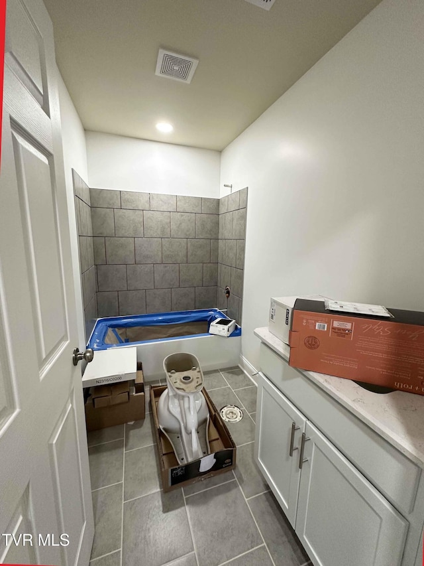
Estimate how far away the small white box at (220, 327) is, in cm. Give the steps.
Edges: (209, 327), (235, 327)
True span ~ 29.1 cm
Span in pixels = 235 - 209 = 26 px
Focal length ~ 230 px
Depth = focal length * true span / span in pixels = 230 * 29.1 / 26 = 257.4 cm
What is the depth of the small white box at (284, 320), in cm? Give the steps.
Edges: (270, 299), (328, 299)
True span ~ 28.2 cm
Span in pixels = 328 - 270 = 58 px
Depth = focal length * true span / span in pixels = 230 * 28.2 / 58 = 111.8 cm
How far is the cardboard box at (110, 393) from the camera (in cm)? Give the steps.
Edges: (89, 397), (130, 389)
True span ~ 31.8 cm
Span in pixels = sqrt((130 - 89)**2 + (397 - 389)**2) = 42 px
Depth = focal length * true span / span in pixels = 230 * 31.8 / 42 = 174.1 cm
